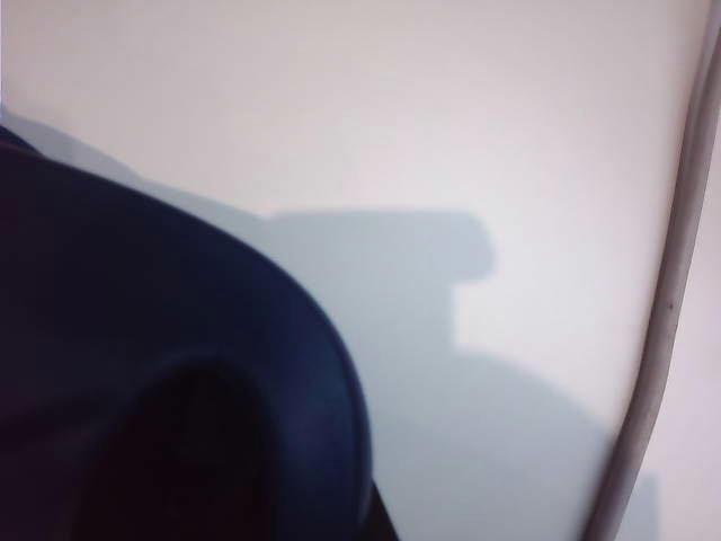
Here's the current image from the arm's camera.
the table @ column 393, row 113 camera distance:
205 millimetres.
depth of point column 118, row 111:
209 millimetres.
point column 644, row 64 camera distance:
208 millimetres.
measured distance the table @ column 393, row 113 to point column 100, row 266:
125 millimetres.
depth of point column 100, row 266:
186 millimetres.
